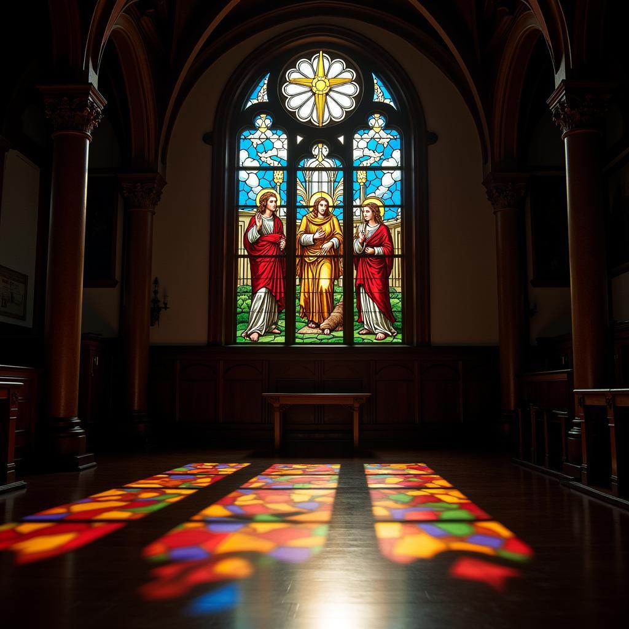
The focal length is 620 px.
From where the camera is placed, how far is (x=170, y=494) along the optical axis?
5.39 metres

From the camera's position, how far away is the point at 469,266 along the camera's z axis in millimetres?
10734

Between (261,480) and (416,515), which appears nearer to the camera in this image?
(416,515)

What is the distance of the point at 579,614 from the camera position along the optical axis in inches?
98.4

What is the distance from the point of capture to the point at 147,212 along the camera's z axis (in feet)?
33.9

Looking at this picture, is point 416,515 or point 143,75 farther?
point 143,75

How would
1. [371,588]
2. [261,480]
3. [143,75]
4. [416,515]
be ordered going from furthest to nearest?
[143,75] → [261,480] → [416,515] → [371,588]

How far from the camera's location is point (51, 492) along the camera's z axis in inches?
212

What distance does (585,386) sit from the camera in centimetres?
617

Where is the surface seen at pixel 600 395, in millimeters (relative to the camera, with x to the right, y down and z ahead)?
(2497, 705, 5449)

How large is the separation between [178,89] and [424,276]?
5.25 meters

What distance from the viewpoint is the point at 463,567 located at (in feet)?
10.4

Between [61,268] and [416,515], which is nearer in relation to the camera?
[416,515]

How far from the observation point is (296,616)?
247 centimetres

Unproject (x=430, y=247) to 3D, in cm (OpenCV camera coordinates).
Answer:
(201, -115, 1080)

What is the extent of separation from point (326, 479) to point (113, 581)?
3588mm

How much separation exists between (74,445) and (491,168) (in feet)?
25.1

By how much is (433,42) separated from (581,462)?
8.00m

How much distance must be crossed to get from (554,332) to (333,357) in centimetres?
367

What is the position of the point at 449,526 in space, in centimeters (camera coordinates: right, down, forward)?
(90, 141, 415)

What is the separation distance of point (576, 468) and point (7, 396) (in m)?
5.26

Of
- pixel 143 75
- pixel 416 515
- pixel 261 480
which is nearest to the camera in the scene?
pixel 416 515

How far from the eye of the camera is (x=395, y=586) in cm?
285
